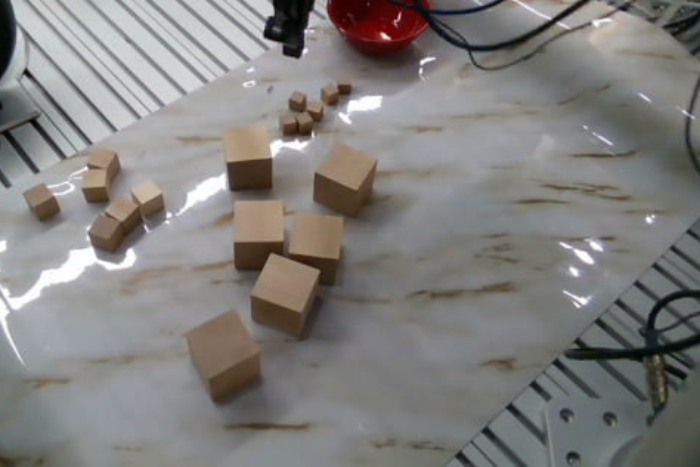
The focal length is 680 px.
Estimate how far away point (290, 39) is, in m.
0.69
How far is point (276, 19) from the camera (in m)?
0.67
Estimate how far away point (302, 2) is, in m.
0.69
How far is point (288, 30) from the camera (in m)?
0.67
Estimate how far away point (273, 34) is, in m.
0.68
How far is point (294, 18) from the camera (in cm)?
71.2
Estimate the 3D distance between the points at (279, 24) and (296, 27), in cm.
6.2
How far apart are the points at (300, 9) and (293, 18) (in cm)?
1.4
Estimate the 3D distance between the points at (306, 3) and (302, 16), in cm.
2.1
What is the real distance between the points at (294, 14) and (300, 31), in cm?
3.6
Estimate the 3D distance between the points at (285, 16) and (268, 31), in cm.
2.3
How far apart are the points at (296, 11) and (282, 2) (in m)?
0.02
